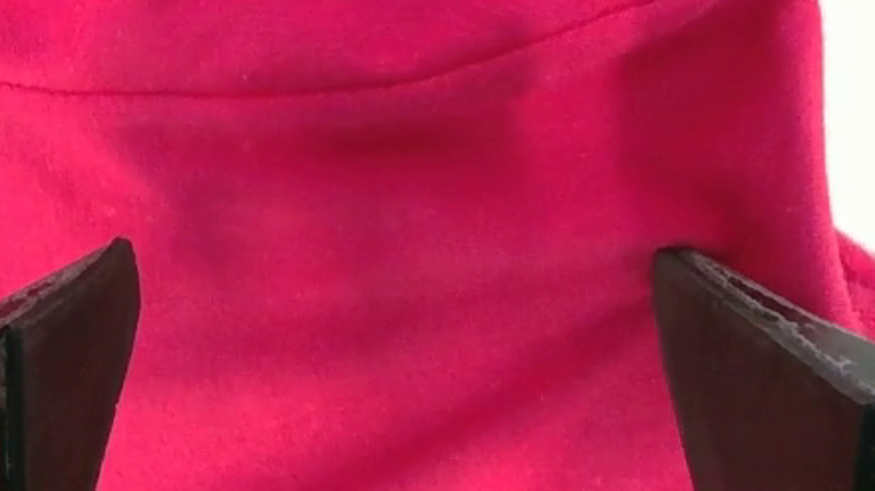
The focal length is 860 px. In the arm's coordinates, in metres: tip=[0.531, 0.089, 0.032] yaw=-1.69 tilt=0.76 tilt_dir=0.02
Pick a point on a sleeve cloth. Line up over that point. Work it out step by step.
Sleeve cloth: at (366, 58)
Spot straight below the gripper: (400, 250)
Error right in the picture ≈ -0.005 m
Error up in the picture ≈ 0.036 m
Picture right, in the arm's axes = (cos(yaw), sin(yaw)) = (cos(-1.69), sin(-1.69)) = (-0.119, -0.993)
Picture up, in the arm's axes = (-sin(yaw), cos(yaw)) = (0.993, -0.119)
Move = error right · picture right + error up · picture up = -0.005 · (-0.119, -0.993) + 0.036 · (0.993, -0.119) = (0.036, 0.001) m
New position = tip + move = (0.531, 0.089) + (0.036, 0.001) = (0.567, 0.090) m
Distance to move = √(0.036² + 0.001²) = 0.036 m
Already lined up (within 0.02 m)? 0.036 ≥ 0.02, so no
